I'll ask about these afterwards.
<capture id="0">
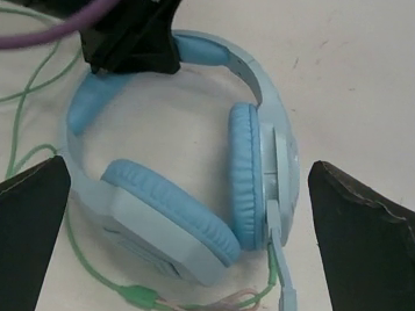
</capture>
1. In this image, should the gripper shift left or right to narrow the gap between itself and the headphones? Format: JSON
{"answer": "left"}
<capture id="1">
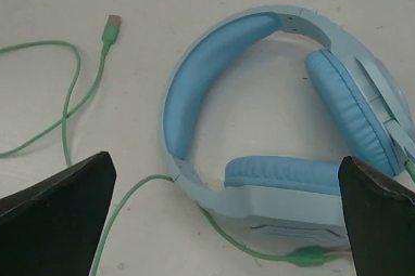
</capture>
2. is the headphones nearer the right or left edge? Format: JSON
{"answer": "right"}
